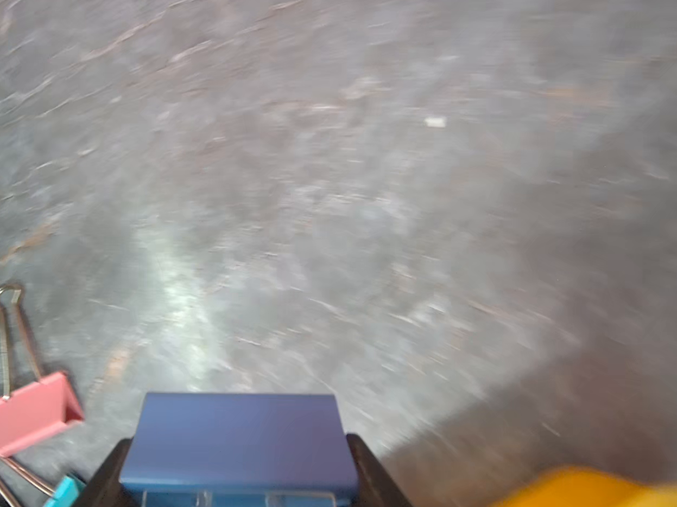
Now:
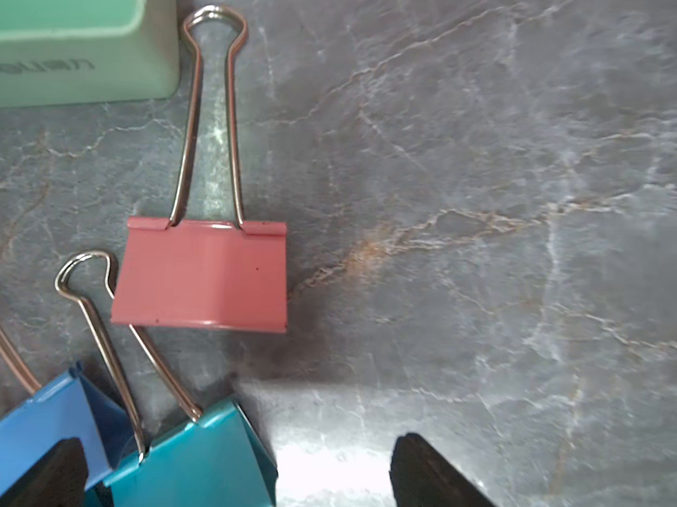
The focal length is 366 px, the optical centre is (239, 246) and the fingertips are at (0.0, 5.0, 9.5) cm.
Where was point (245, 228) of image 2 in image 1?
[42, 381]
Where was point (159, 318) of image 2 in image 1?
[11, 446]
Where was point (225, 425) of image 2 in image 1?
[69, 491]
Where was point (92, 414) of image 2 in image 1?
out of view
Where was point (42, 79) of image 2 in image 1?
out of view
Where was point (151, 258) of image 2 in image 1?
[1, 419]
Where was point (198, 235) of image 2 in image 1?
[22, 395]
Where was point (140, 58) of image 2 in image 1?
out of view
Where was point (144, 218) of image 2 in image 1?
out of view
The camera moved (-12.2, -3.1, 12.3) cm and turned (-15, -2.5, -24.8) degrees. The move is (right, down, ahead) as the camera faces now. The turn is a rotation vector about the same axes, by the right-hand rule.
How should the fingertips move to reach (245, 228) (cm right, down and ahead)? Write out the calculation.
Match in image 1: (42, 381)
Lens distortion: small
Without the rotation = (42, 381) rotated by (15, 2.5, 24.8) degrees = (51, 196)
Parallax in x = 51 - 245 = -194 px
Pixels from centre = 51 - 239 = -188 px
Depth = (focal length * move right - pixels from centre * move ahead) / parallax = (366 * (-12.2) - (-188) * 12.3) / (-194) = (-4465.2 - (-2312.4)) / (-194) = -2152.8 / (-194) = 11.1 cm
Right of the camera = (x - centre x) * depth / focal length = (245 - 239) * 11.1 / 366 = 0.2 cm
Down from the camera = (y - centre y) * depth / focal length = (228 - 246) * 11.1 / 366 = -0.5 cm
Offset = (right, down, depth) - fingertips = (0.2, -0.5, 11.1) - (0.0, 5.0, 9.5) = (0.2, -5.5, 1.6) cm
Between the fingers? no
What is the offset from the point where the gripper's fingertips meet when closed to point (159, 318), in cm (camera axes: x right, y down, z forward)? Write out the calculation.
Match in image 1: (11, 446)
Lens distortion: small
Without the rotation = (11, 446) rotated by (15, 2.5, 24.8) degrees = (9, 238)
Parallax in x = 9 - 159 = -150 px
Pixels from centre = 9 - 239 = -230 px
Depth = (focal length * move right - pixels from centre * move ahead) / parallax = (366 * (-12.2) - (-230) * 12.3) / (-150) = (-4465.2 - (-2829)) / (-150) = -1636.2 / (-150) = 10.9 cm
Right of the camera = (x - centre x) * depth / focal length = (159 - 239) * 10.9 / 366 = -2.4 cm
Down from the camera = (y - centre y) * depth / focal length = (318 - 246) * 10.9 / 366 = 2.1 cm
Offset = (right, down, depth) - fingertips = (-2.4, 2.1, 10.9) - (0.0, 5.0, 9.5) = (-2.4, -2.9, 1.4) cm
Between the fingers? no
